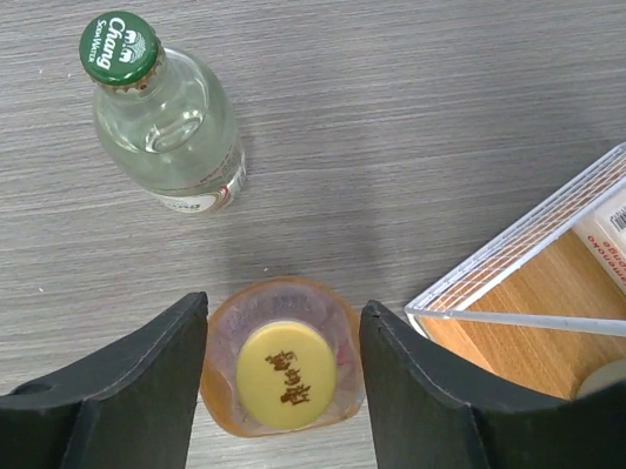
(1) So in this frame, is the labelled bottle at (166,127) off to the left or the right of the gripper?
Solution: Left.
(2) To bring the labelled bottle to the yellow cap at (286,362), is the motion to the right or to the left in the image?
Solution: Right.
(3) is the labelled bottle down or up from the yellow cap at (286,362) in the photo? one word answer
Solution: Up.
